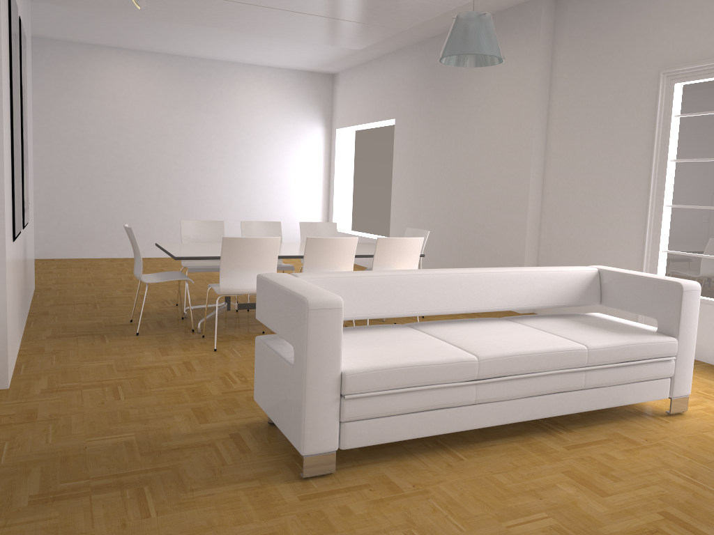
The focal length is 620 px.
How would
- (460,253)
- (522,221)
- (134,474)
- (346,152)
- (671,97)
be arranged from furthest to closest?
1. (346,152)
2. (460,253)
3. (522,221)
4. (671,97)
5. (134,474)

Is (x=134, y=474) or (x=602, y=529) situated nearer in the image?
(x=602, y=529)

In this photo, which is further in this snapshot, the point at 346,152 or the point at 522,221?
the point at 346,152

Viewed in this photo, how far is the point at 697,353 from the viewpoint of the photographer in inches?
208

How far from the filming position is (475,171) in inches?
307

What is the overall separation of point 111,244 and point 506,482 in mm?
9113

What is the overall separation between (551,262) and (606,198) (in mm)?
1011

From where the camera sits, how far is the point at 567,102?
260 inches

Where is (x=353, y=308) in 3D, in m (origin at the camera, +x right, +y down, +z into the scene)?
(-0.02, 0.30, 3.50)

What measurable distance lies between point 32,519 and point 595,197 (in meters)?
5.58

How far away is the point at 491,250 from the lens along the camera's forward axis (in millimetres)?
7524

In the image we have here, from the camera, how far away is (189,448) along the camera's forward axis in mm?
3127

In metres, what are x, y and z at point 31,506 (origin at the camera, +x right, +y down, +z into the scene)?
(-1.32, 1.03, 2.51)

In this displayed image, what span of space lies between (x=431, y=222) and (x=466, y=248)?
3.00ft

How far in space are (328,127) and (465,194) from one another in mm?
4697

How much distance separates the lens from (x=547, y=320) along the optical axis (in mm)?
4067

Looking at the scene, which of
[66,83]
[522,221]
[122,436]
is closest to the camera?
[122,436]

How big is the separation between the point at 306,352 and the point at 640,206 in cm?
427

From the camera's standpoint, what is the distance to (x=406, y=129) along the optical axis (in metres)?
9.36

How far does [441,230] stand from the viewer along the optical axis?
27.9 feet

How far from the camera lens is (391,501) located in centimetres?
268

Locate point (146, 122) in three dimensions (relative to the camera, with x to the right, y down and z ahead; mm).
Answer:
(-3588, -2241, 10517)
